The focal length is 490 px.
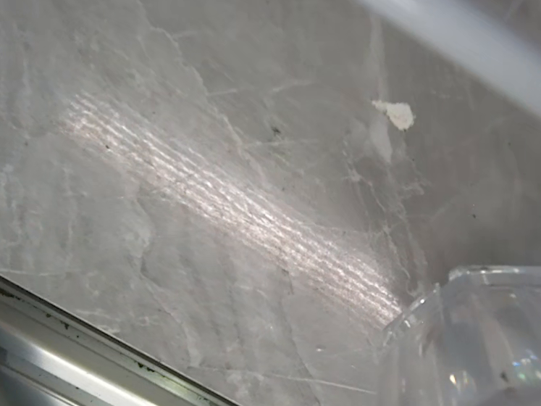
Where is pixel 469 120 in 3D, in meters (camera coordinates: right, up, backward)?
(0.062, 0.024, -0.148)

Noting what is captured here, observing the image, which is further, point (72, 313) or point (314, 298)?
point (72, 313)

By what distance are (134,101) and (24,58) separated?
0.116 ft

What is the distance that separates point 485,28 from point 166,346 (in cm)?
15.2

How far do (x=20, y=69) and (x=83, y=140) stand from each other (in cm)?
2.6

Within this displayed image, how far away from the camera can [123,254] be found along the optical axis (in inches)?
7.44

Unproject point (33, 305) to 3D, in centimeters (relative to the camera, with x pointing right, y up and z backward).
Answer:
(-8.8, -3.9, -20.8)

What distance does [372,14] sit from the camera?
0.149 m

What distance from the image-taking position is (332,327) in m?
0.175

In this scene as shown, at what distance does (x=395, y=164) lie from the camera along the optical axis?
0.157m

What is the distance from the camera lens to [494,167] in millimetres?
149

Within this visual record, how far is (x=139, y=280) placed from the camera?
0.190 meters

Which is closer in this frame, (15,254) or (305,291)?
(305,291)

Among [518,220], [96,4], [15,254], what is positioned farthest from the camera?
[15,254]

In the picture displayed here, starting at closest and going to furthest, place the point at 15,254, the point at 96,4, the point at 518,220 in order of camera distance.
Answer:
1. the point at 518,220
2. the point at 96,4
3. the point at 15,254

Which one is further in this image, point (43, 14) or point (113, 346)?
point (113, 346)

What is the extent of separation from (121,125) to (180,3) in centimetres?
4.1

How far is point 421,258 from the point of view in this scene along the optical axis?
16.1 cm

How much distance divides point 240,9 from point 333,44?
0.095 feet

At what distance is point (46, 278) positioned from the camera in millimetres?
200

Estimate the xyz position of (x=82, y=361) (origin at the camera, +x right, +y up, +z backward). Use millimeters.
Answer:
(-74, -62, -212)

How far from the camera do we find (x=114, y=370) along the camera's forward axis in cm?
21.1
